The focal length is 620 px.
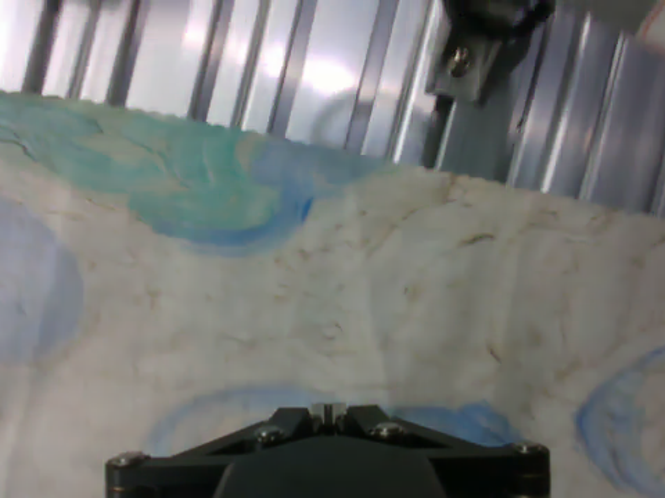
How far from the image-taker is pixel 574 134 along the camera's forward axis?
0.319m

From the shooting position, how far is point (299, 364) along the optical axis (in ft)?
1.023

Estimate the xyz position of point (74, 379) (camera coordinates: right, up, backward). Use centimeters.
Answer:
(-12.4, -6.3, -30.5)

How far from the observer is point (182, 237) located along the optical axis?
30.7 centimetres

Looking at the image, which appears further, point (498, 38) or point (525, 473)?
point (498, 38)

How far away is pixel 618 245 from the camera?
1.050 ft

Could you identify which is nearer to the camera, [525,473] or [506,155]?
[525,473]

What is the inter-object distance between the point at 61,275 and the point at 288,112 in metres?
0.135

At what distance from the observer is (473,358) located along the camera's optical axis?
1.039 feet

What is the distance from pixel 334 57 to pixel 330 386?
6.47 inches

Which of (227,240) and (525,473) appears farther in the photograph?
(227,240)

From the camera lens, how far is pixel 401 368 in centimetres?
31.5

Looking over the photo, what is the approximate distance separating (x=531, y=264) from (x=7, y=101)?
0.873 feet

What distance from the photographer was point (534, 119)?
12.51 inches

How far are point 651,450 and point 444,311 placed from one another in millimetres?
130

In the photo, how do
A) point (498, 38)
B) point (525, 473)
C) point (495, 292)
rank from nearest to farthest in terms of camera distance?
point (525, 473) < point (498, 38) < point (495, 292)

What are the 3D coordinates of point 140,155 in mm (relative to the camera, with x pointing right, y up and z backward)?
(-93, 45, -304)

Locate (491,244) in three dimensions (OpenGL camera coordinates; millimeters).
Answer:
(80, 2, -316)

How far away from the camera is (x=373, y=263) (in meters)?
0.313

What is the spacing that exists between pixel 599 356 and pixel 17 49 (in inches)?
12.77

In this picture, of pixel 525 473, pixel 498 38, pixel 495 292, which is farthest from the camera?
pixel 495 292

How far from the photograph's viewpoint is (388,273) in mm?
313

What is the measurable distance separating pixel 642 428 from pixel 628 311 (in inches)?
2.38
